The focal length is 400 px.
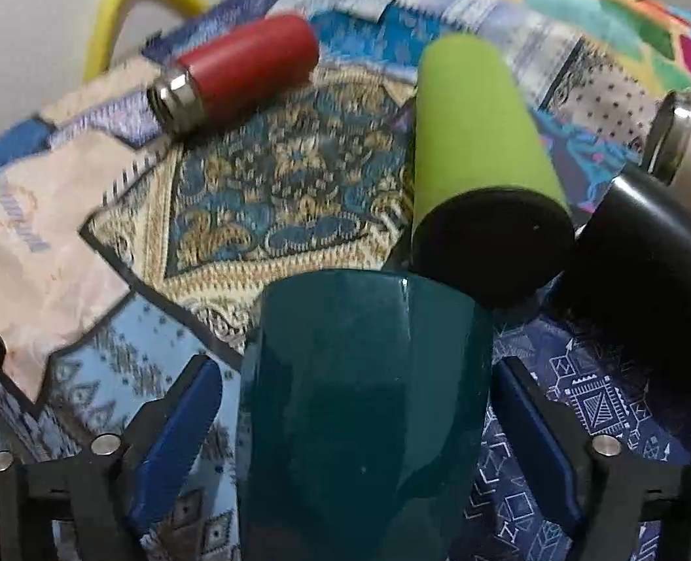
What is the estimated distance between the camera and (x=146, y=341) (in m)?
0.164

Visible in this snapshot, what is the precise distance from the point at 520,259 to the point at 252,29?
0.785 ft

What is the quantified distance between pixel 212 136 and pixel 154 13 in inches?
47.29

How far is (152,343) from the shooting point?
0.536 feet

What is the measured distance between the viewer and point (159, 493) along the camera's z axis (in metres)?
0.070

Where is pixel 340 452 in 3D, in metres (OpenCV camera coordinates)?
(-0.001, 0.037, 0.082)

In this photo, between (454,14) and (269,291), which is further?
(454,14)

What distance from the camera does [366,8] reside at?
440 millimetres

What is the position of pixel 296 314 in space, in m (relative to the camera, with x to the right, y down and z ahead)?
(-0.012, 0.008, 0.095)

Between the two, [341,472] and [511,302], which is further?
[511,302]

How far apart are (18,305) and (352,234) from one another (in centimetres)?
19.7

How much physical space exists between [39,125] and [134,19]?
86.6 cm

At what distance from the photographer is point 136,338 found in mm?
166

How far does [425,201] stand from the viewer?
0.145m

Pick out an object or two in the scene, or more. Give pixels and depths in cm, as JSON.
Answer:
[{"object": "patterned bedspread", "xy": [286, 178], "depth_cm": 22.6}, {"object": "dark teal cup", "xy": [360, 446], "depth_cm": 8.1}]

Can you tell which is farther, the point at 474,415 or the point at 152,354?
the point at 152,354

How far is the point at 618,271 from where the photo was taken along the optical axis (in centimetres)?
13.0

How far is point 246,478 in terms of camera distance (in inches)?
3.59
